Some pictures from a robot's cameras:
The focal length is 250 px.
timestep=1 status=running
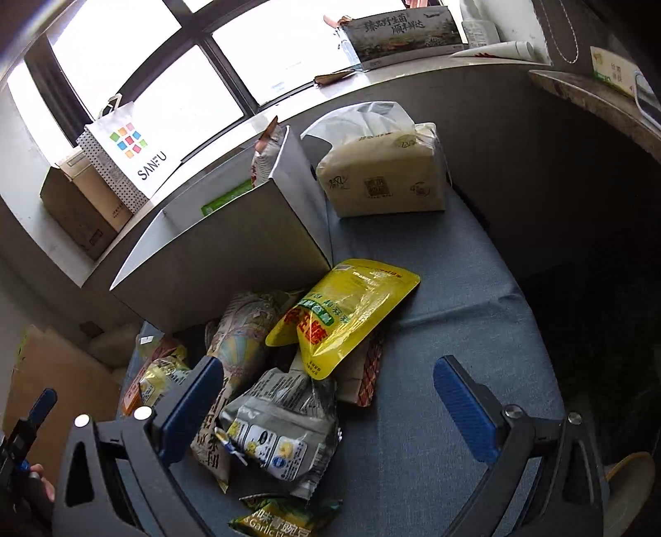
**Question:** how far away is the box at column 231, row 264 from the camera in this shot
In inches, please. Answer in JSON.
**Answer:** {"result_in": 9.6}

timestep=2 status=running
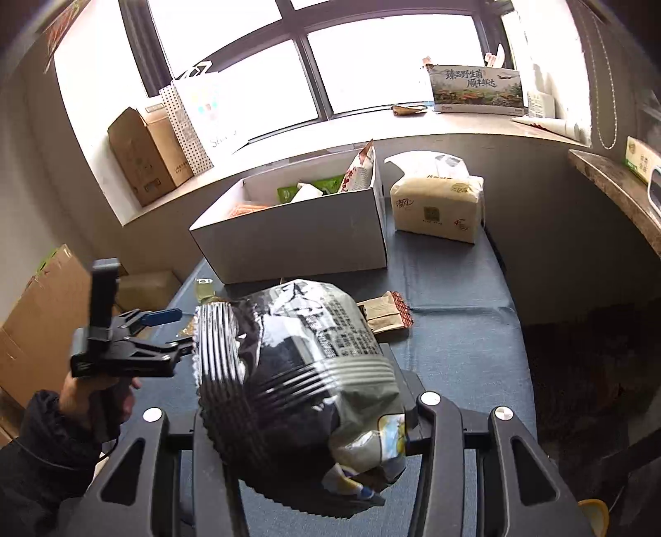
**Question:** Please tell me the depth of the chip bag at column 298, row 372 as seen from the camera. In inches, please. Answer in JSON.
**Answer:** {"result_in": 2.4}

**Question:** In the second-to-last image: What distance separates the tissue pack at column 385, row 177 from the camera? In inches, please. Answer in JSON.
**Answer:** {"result_in": 9.5}

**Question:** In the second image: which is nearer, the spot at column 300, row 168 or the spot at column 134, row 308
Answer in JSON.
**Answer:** {"result": "spot at column 300, row 168"}

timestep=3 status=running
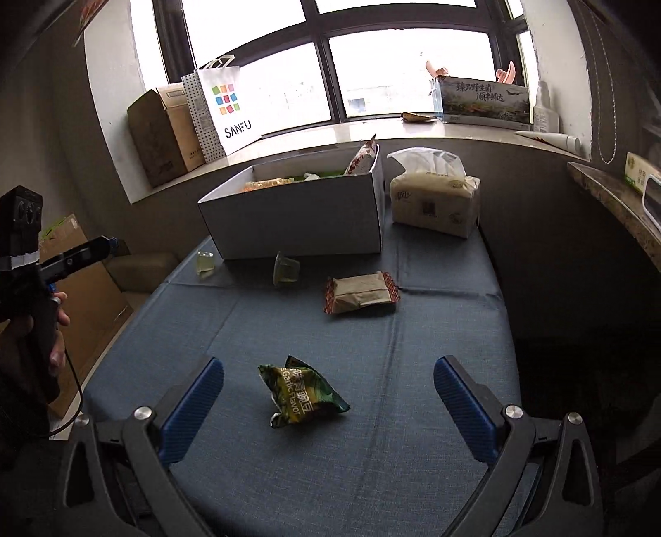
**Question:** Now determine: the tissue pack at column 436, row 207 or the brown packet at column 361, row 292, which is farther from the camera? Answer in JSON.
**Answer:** {"result": "tissue pack"}

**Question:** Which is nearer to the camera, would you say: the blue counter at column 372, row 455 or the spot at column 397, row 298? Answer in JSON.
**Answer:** {"result": "blue counter at column 372, row 455"}

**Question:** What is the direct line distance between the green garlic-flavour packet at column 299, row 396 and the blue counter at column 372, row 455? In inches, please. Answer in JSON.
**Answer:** {"result_in": 3.0}

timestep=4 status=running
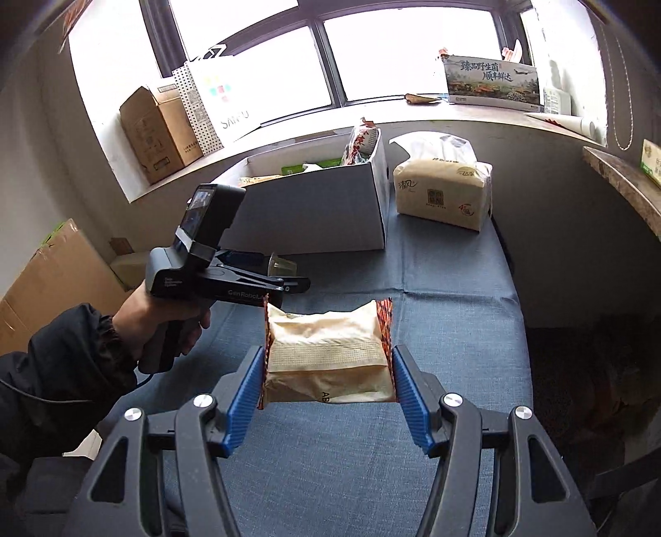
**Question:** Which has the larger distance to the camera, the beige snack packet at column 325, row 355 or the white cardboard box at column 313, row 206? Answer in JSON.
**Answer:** {"result": "white cardboard box"}

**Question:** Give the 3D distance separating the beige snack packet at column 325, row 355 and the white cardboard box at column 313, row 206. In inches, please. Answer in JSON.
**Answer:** {"result_in": 9.2}

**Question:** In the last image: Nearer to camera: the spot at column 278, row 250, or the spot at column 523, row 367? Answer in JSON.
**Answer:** {"result": "spot at column 523, row 367"}

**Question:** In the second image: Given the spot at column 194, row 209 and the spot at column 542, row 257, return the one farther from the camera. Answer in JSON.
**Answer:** {"result": "spot at column 194, row 209"}

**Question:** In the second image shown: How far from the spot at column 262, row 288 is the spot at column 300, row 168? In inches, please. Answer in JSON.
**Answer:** {"result_in": 10.0}

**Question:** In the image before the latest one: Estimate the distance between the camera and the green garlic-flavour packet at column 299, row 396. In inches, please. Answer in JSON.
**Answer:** {"result_in": 7.4}

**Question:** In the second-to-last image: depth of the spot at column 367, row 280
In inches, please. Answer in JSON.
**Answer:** {"result_in": 11.6}

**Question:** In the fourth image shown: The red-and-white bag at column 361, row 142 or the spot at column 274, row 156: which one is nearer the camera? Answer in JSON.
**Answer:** {"result": "red-and-white bag at column 361, row 142"}

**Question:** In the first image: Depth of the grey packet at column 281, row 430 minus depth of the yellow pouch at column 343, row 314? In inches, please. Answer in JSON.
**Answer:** {"result_in": -2.2}

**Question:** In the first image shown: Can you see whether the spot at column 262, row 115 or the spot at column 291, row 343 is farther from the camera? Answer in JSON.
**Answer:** {"result": "spot at column 262, row 115"}

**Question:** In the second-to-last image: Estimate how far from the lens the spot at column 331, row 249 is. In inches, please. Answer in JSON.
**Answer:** {"result_in": 14.9}

